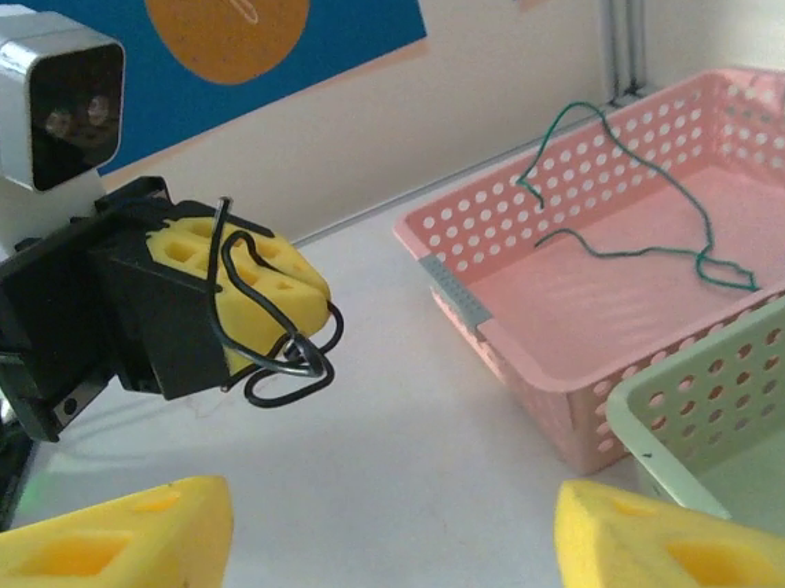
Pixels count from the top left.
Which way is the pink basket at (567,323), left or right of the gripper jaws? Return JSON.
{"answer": "right"}

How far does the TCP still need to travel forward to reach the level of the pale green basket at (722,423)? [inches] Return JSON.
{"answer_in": 5.1}

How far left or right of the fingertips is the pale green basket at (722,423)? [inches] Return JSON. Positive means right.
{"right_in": 6.0}

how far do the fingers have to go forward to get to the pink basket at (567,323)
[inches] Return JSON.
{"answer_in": 10.1}

